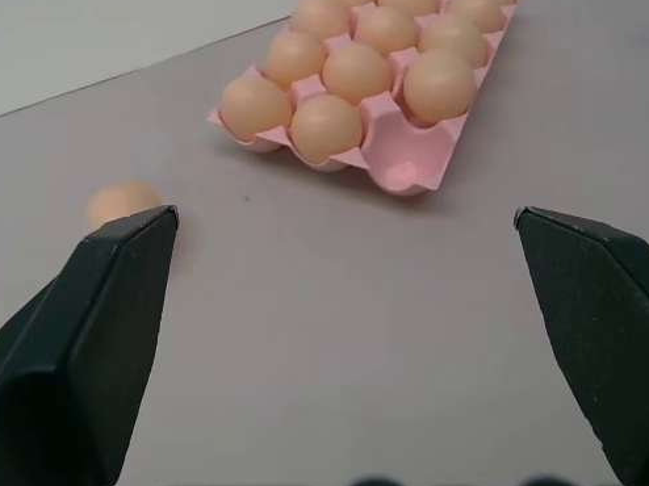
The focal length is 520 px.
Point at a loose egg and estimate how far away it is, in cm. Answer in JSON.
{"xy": [124, 204], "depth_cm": 24.6}
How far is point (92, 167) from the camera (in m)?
0.315
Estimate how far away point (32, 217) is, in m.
0.289
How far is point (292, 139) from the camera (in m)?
0.280
